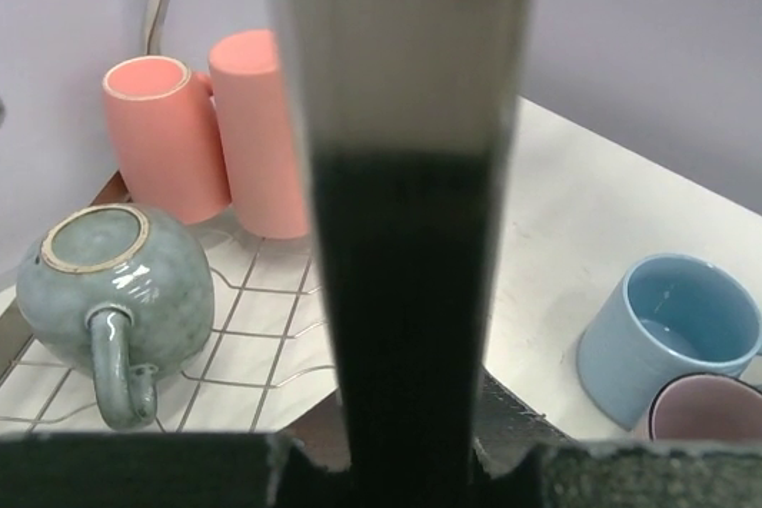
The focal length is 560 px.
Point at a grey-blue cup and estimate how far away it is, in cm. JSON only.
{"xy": [676, 319], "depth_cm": 40.6}
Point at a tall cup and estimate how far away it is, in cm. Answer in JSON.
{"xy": [253, 119], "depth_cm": 36.9}
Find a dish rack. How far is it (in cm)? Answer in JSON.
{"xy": [263, 369], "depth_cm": 40.0}
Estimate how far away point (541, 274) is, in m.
0.482
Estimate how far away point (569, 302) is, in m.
0.463
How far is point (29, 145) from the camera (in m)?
0.417
